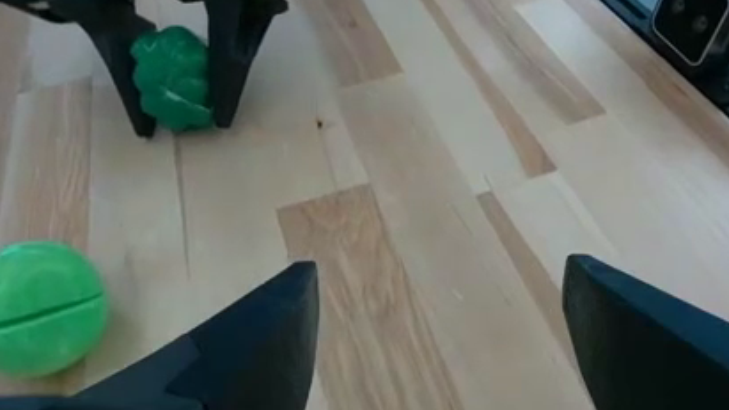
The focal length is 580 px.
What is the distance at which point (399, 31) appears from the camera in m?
0.362

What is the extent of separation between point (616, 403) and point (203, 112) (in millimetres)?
255

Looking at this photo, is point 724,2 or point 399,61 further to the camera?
point 399,61

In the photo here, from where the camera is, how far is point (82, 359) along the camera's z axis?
0.238 m

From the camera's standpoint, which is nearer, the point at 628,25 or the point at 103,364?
the point at 103,364

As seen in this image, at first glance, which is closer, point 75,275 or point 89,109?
point 75,275

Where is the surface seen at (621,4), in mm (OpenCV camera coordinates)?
(167, -130, 360)

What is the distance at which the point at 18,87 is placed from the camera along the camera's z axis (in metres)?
0.358

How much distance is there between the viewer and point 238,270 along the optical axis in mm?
258

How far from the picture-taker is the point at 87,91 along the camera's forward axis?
350 mm

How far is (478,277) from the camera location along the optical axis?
0.245 meters

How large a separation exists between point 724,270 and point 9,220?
331 mm

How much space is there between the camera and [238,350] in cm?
7.0

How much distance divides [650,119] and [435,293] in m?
0.155

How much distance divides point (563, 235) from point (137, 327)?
0.615ft

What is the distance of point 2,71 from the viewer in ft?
1.217

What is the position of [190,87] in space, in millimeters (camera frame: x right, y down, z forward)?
(-87, -59, 290)

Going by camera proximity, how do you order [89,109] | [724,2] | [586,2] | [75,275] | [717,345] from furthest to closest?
[586,2], [89,109], [724,2], [75,275], [717,345]

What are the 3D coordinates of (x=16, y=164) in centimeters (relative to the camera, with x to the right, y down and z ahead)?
(-18.8, -2.2, 31.5)

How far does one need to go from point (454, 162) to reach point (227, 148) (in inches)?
4.74

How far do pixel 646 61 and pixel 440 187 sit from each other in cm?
15.4

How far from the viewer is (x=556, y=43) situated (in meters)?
0.342

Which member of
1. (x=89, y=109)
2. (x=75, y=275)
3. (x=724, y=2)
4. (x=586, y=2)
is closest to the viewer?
(x=75, y=275)
